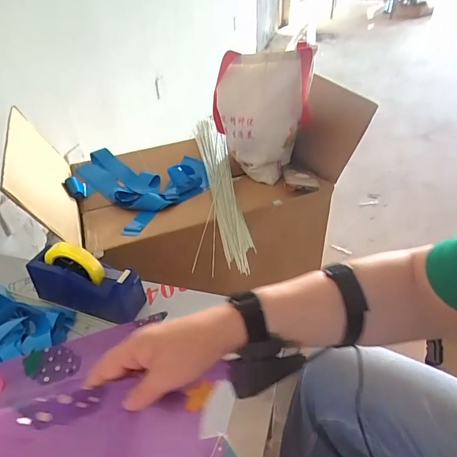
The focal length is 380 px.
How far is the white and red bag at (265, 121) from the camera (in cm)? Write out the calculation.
Endpoints: (266, 52), (267, 184)
Physical span ≈ 32.8 cm
Span in pixels = sqrt((267 - 266)^2 + (184 - 52)^2) = 132 px
Distance = focal length * physical span / span in pixels = 380 * 32.8 / 132 = 94.4 cm
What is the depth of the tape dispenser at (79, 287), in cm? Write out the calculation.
Endpoints: (27, 262), (144, 305)
Physical span ≈ 22.4 cm
Span in pixels = sqrt((144 - 27)^2 + (305 - 262)^2) = 125 px
Distance = focal length * physical span / span in pixels = 380 * 22.4 / 125 = 68.1 cm
